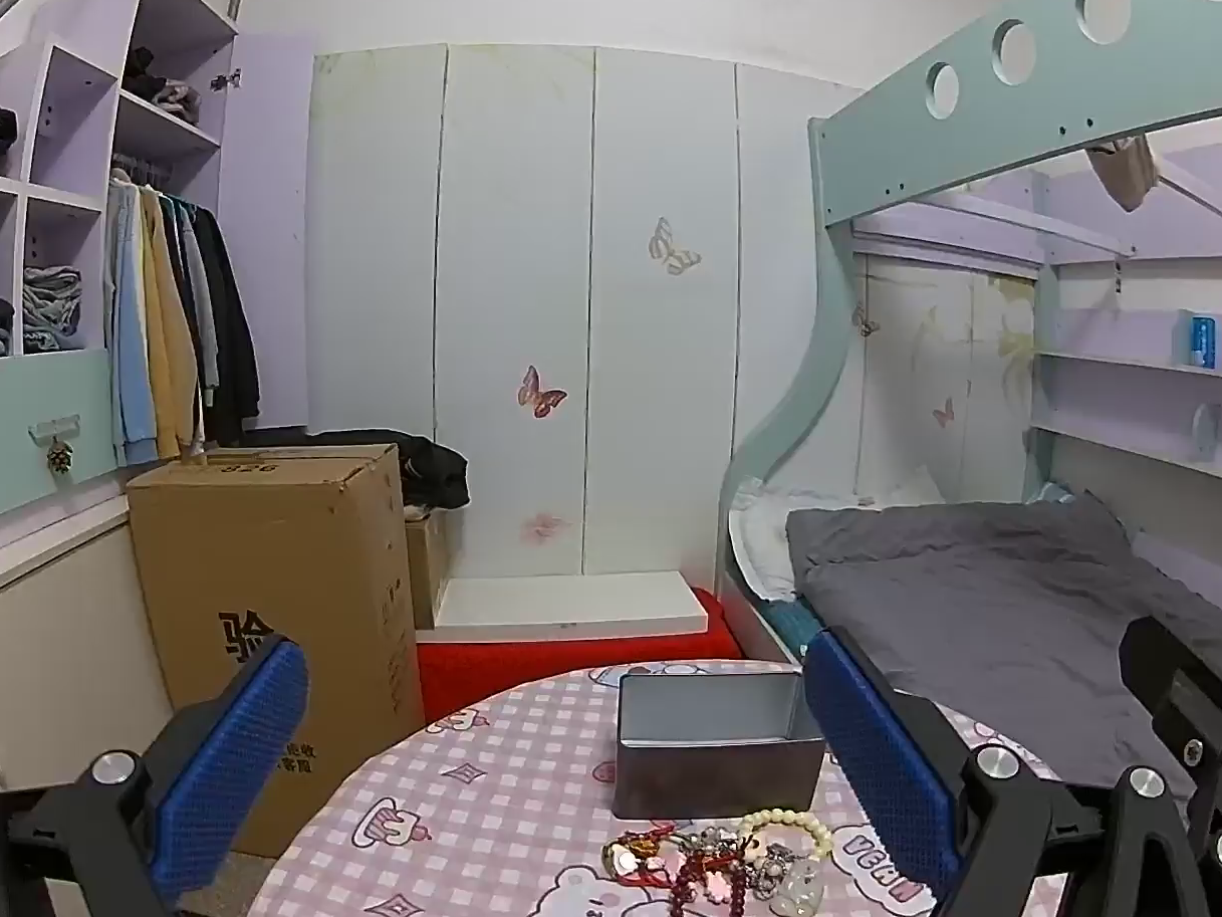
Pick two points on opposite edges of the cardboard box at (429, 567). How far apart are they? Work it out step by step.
Physical span ≈ 26.1 cm
Edge pixels: (427, 511), (433, 627)
Apparent span = √((433 - 427)² + (627 - 511)²) = 116 px
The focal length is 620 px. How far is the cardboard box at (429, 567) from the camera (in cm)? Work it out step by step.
Depth = focal length × physical span / apparent span = 620 × 26.1 / 116 = 139.5 cm
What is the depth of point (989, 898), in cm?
4.0
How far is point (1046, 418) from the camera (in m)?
1.568
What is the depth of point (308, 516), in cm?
87.8
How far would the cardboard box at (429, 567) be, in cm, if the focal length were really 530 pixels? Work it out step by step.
Depth = focal length × physical span / apparent span = 530 × 26.1 / 116 = 119.2 cm
